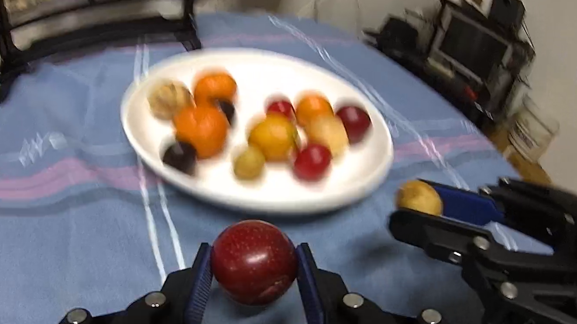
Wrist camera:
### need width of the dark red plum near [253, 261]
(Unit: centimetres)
Roughly 3.4cm.

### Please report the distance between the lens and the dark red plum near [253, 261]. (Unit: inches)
Roughly 3.9in.

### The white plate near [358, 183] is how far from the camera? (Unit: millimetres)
Roughly 180mm.

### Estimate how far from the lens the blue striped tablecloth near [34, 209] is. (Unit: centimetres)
Roughly 15.9cm.

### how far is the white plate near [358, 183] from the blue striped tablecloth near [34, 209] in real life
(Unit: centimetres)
Roughly 24.8cm.

